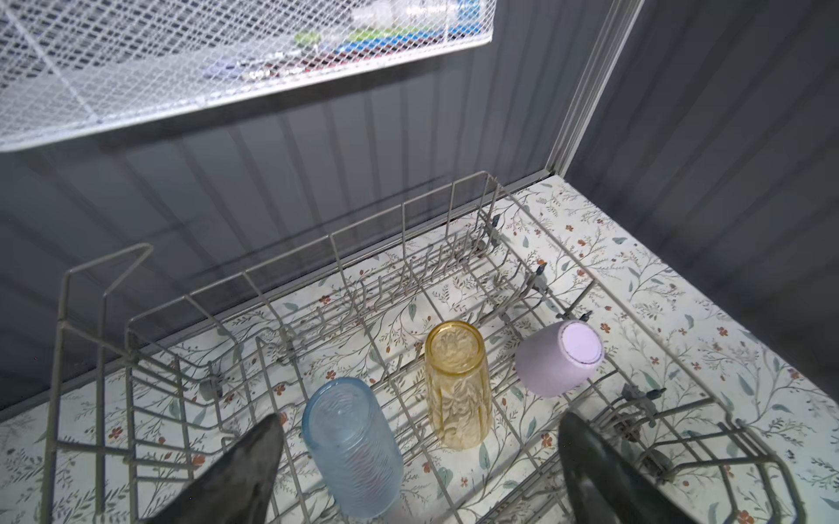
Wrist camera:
If the picture were rotated 90 degrees to the right, would the blue cup sit above or below the lavender tumbler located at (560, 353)?
above
Taking the top-left corner as the origin, which would have the minimum y pixel coordinate, the lavender tumbler or the blue cup?
the lavender tumbler
In a horizontally flipped print of this photo, which half, right or left, should you tell a friend to check for the lavender tumbler?
left
If the gripper slid straight sideways into the blue cup, which side of the blue cup, as the camera sees it, would not take the hit, left or right?
left
